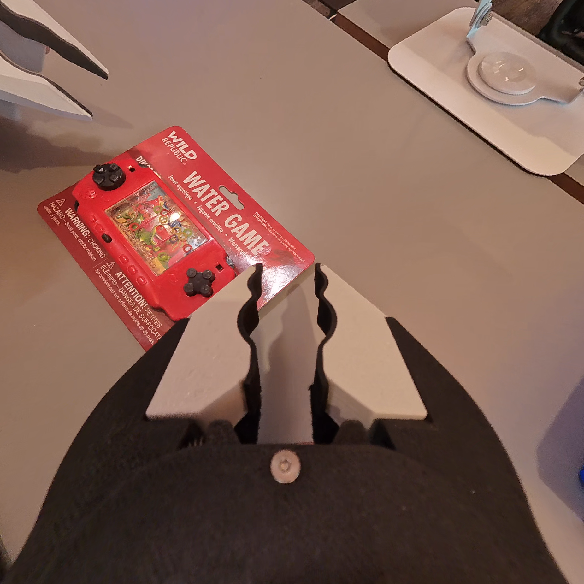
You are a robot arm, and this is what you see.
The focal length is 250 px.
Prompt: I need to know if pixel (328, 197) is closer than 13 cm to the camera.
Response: nope

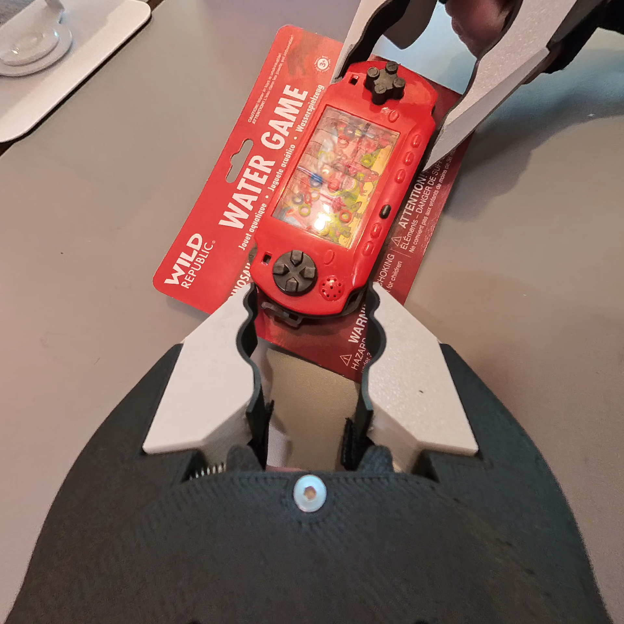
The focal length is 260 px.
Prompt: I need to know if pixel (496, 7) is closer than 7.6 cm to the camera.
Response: nope

